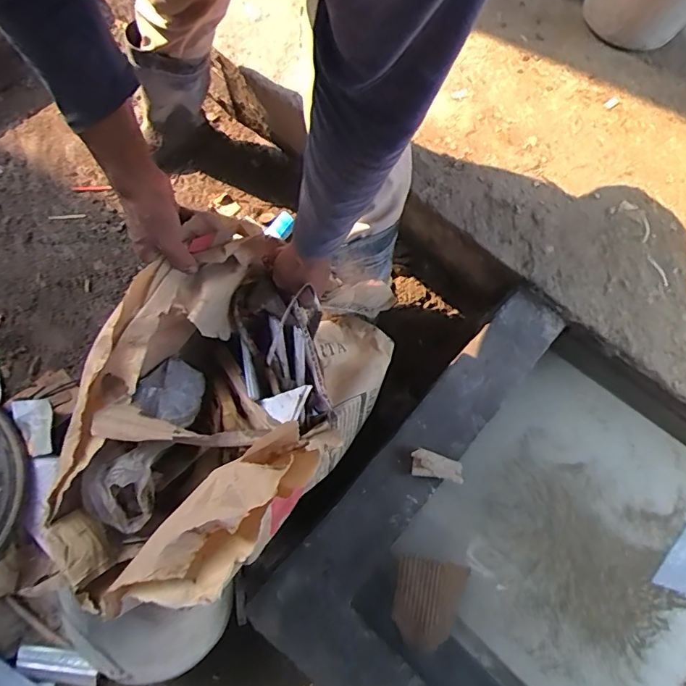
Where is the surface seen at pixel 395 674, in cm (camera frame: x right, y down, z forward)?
(8.0, 50.2, 74.5)

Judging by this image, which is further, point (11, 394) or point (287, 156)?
point (287, 156)

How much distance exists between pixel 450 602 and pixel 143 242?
0.74 meters

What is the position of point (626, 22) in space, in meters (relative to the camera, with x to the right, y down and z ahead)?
(0.574, -0.649, 0.982)

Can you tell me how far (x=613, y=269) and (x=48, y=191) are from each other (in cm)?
128.1

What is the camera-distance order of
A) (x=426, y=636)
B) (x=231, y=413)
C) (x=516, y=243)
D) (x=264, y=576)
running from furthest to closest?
(x=264, y=576) > (x=516, y=243) > (x=426, y=636) > (x=231, y=413)

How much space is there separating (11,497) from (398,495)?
747 mm

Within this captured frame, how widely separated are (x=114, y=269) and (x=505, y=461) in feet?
3.13

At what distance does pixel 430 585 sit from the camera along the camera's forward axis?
0.83 metres

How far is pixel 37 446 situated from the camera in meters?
0.96

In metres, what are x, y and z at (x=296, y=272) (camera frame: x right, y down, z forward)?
(-0.059, -0.089, 0.618)

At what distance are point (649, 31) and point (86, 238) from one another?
1291 millimetres

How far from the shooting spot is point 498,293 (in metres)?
1.00

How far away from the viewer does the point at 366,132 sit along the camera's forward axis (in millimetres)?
388

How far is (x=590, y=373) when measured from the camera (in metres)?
0.96

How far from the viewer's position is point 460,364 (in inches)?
33.80

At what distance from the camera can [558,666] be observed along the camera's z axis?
81.8 cm

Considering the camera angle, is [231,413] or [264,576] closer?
[231,413]

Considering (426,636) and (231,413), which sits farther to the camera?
(426,636)

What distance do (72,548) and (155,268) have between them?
35.6cm

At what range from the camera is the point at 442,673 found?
0.77 metres

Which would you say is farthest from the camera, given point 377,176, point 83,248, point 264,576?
point 83,248

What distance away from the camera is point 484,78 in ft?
3.31
